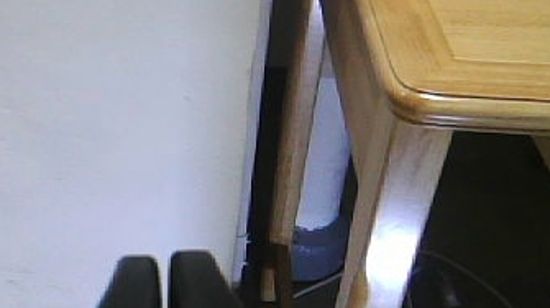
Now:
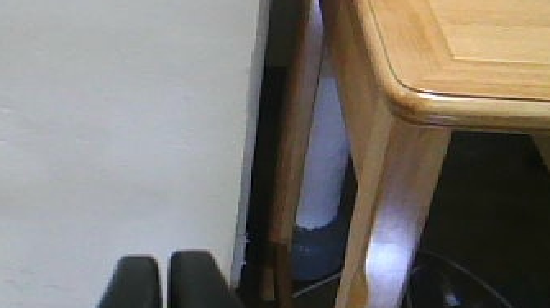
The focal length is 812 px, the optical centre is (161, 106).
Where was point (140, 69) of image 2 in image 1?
[141, 69]
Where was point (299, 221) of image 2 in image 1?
[300, 222]
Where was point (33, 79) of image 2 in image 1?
[34, 79]
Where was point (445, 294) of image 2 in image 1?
[446, 294]
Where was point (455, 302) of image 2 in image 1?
[456, 302]
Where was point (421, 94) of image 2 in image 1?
[421, 94]
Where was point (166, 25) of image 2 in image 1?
[167, 25]
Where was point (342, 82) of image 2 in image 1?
[343, 83]
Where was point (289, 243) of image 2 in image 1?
[290, 243]
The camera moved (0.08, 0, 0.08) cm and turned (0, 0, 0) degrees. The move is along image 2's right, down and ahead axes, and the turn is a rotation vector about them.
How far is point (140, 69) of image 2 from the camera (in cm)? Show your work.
In image 1: (141, 69)
Lens distortion: small
Without the rotation = (141, 69) rotated by (0, 0, 0) degrees = (141, 69)
Disparity in x = 141 − 140 = 1 px, too small to triangulate
Estimated depth ≈ 83.3 cm
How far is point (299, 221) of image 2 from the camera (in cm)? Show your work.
In image 1: (300, 222)
Lens distortion: small
Without the rotation = (300, 222) rotated by (0, 0, 0) degrees = (300, 222)
Disparity in x = 300 − 299 = 1 px, too small to triangulate
Estimated depth ≈ 127.6 cm
